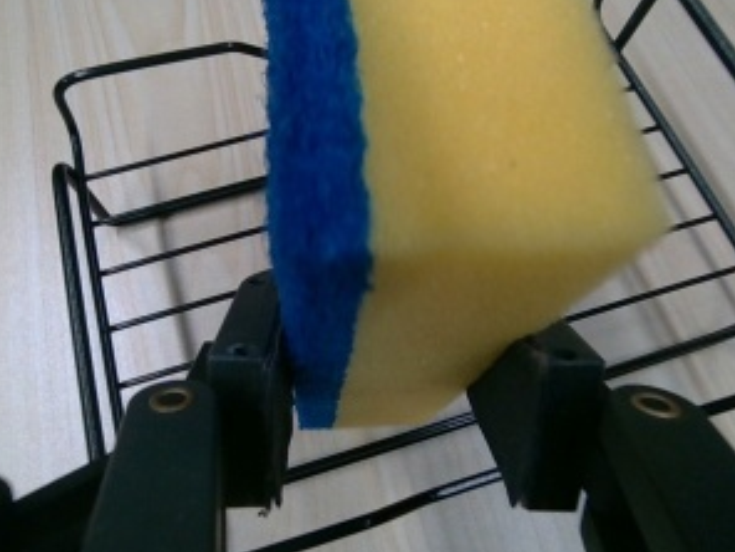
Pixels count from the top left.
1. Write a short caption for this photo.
A robot gripper holds a yellow and blue sponge above a black wire rack.
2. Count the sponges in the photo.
There is one sponge.
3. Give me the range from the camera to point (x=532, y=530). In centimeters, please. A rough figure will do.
17 centimetres
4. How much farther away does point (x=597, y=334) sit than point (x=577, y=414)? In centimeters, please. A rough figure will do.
12 centimetres
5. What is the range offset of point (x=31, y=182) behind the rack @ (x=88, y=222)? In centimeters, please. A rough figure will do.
4 centimetres
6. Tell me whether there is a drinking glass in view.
No, there isn't.
